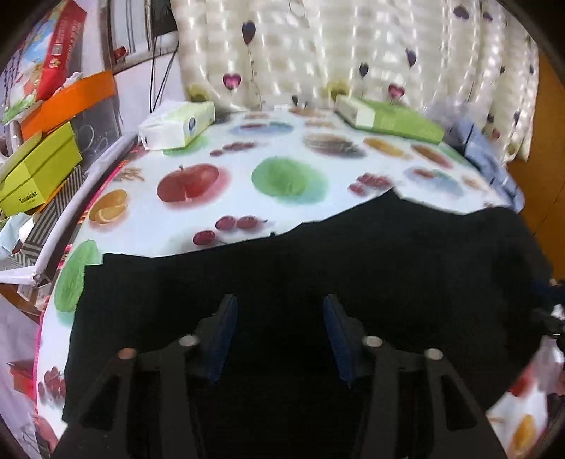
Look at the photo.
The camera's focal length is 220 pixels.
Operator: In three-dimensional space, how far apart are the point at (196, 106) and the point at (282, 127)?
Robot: 0.169 metres
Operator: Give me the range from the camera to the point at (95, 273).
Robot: 0.150 metres
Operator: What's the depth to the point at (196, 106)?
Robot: 0.327 metres
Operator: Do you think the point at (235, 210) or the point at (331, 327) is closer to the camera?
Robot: The point at (331, 327)
